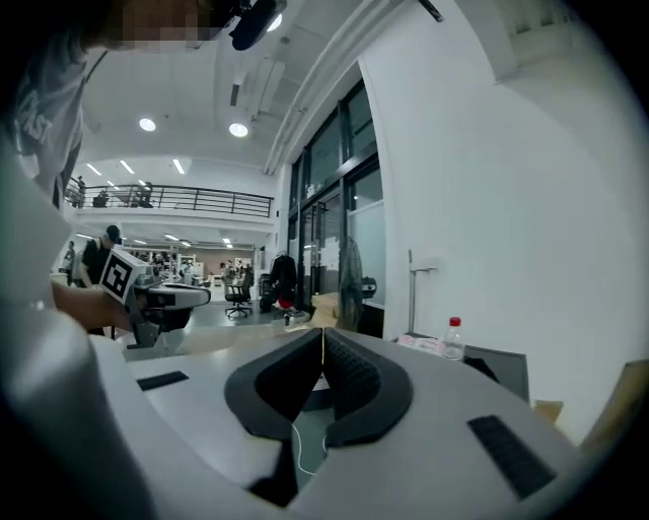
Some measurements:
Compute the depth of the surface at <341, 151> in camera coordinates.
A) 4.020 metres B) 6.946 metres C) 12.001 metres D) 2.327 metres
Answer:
D
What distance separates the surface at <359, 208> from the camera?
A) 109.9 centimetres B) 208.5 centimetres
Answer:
B
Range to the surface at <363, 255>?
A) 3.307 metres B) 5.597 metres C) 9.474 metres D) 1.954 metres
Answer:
D
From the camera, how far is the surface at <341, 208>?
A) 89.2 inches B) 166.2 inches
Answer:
A
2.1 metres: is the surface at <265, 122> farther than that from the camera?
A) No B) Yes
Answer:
B
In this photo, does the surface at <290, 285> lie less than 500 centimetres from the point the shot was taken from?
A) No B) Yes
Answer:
B
